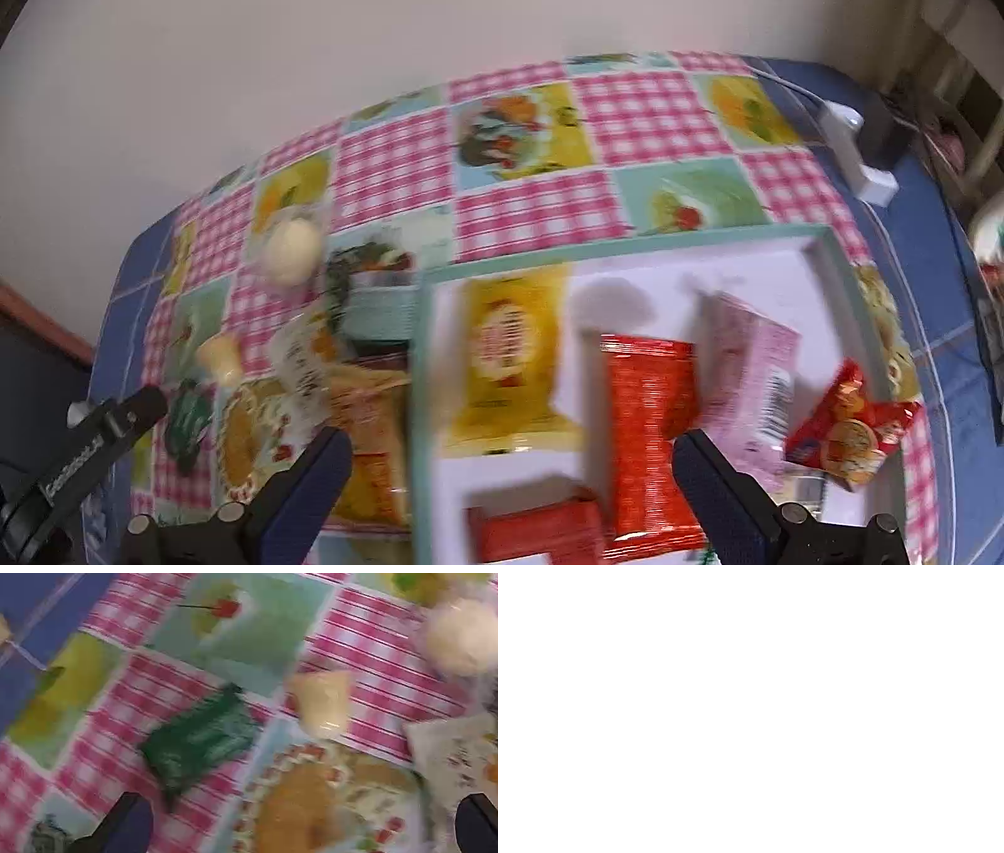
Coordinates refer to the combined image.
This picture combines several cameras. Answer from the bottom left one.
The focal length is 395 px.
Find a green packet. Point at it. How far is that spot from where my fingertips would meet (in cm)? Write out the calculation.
Where the fingertips would meet: at (301, 791), depth ≈ 13.1 cm
Green packet: at (201, 742), depth ≈ 22.7 cm
Ahead = object depth - fingertip depth = 22.7 - 13.1 = 9.6 cm
Right of the fingertips ≈ -5.9 cm
Down from the fingertips ≈ -0.3 cm
Straight-line distance = sqrt(ahead^2 + right^2 + down^2) = sqrt(9.6^2 + (-5.9)^2 + (-0.3)^2) = 11.3 cm
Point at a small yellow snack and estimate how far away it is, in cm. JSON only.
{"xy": [323, 700], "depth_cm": 23.1}
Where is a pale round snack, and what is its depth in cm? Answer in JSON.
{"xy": [464, 636], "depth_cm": 24.3}
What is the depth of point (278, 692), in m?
0.27
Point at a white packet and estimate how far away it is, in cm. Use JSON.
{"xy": [458, 768], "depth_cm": 22.2}
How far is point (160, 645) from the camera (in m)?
0.29
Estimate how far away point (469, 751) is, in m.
0.23
